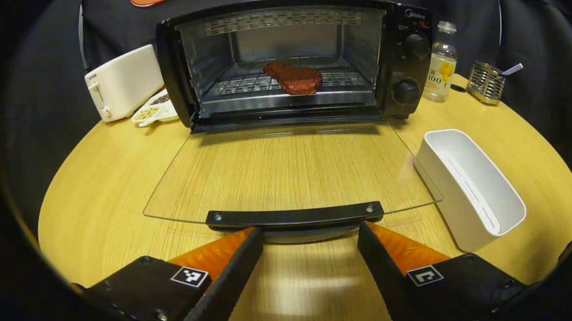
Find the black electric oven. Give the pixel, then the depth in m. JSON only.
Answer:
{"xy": [411, 65], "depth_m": 0.183}

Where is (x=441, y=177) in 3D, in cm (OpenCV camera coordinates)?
(13.3, 2.0, 14.1)

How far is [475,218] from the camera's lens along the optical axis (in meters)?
0.095

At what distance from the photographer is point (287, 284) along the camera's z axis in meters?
0.133

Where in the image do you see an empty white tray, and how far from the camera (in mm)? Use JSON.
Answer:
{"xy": [472, 186], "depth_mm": 148}

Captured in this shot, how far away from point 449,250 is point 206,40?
16.32 inches

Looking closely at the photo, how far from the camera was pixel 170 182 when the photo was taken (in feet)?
0.734

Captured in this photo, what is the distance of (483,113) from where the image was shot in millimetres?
255

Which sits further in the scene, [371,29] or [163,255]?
[371,29]

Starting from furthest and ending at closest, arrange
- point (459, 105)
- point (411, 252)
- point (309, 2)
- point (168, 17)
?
point (168, 17)
point (459, 105)
point (309, 2)
point (411, 252)

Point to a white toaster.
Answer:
(123, 82)

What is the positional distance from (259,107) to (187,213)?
0.169 metres

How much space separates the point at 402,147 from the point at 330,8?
20.5 centimetres

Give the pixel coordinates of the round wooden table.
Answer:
(96, 189)

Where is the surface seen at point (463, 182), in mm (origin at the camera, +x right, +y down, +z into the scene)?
(186, 33, 157)

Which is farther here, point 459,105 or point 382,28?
point 459,105

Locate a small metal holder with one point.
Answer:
(486, 82)

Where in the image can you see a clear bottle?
(442, 61)

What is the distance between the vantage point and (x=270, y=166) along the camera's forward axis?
0.228 meters

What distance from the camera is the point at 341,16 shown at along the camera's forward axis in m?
0.195

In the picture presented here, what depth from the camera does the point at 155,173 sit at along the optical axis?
23.9cm

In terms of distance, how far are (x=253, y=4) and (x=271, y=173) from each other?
205 mm

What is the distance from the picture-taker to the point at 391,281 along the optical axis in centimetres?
7.3
